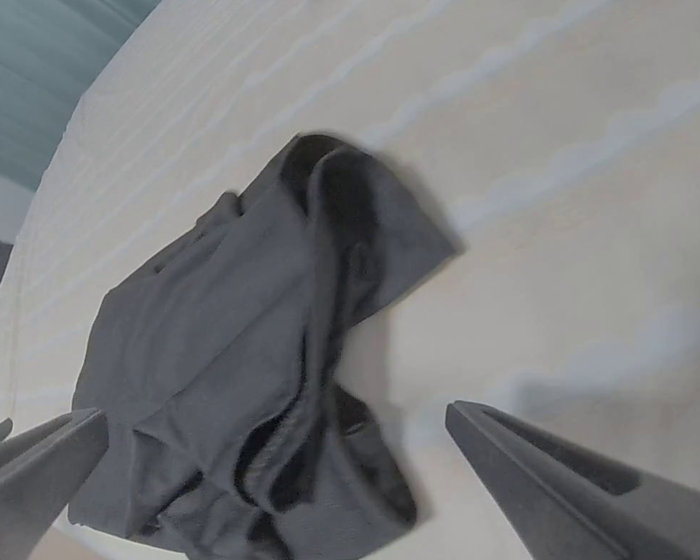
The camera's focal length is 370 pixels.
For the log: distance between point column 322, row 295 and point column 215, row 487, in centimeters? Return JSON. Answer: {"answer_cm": 11.3}
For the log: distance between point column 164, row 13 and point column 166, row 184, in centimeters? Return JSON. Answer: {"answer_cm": 87.7}
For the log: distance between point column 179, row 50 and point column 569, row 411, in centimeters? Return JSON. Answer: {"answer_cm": 68.7}
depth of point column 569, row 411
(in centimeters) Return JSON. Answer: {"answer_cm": 12.1}
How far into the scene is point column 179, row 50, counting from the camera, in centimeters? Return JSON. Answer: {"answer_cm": 51.4}
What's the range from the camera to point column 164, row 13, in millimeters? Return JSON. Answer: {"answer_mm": 809}
